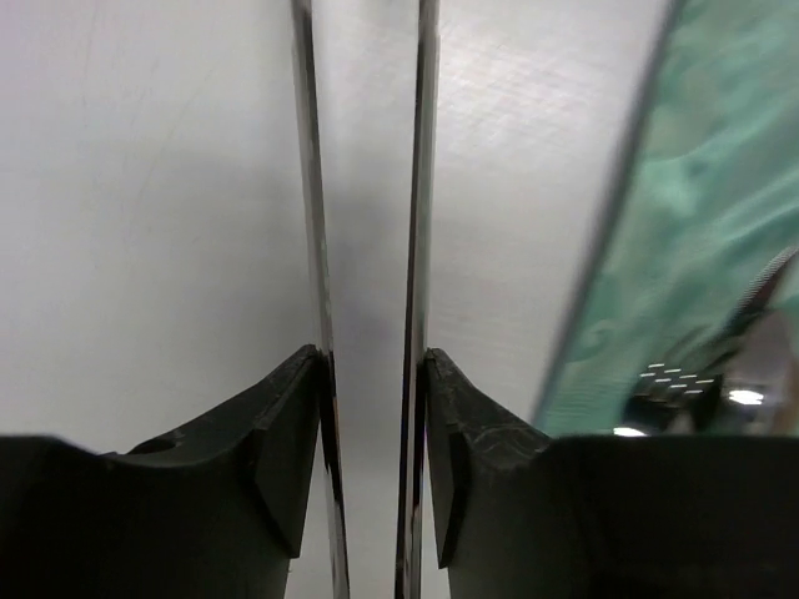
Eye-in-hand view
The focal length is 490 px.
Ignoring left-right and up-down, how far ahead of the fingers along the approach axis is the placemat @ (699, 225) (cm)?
~6.1 centimeters

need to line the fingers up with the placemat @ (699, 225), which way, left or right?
Right

